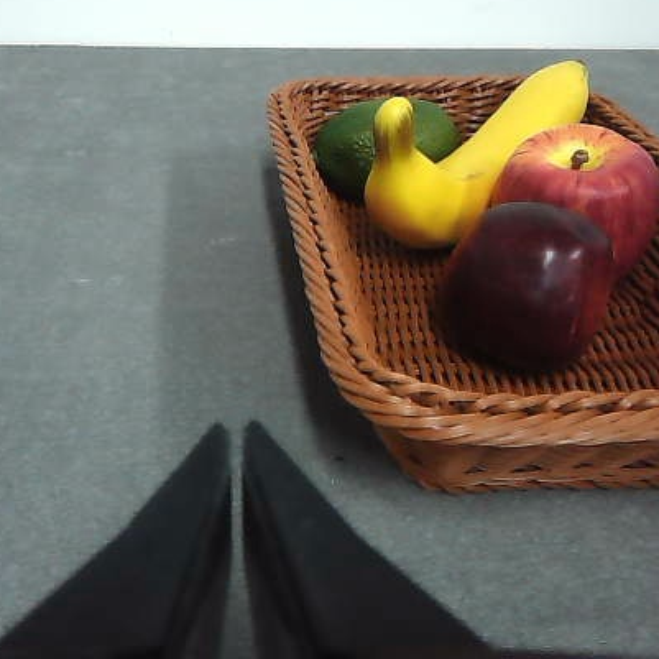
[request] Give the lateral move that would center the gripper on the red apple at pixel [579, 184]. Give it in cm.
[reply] Right 14.2 centimetres
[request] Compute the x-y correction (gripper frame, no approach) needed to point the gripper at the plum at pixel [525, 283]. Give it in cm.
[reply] Right 10.6 centimetres, down 3.3 centimetres
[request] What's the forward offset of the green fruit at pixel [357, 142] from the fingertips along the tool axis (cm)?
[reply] 29.2 centimetres
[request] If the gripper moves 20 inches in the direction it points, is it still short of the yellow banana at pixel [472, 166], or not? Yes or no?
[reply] No
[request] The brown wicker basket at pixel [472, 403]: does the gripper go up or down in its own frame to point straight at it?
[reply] Down
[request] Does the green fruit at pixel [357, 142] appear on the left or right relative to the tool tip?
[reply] Right
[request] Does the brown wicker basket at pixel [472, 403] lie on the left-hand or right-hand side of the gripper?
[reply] Right
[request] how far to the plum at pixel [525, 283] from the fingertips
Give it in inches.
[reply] 7.5 inches
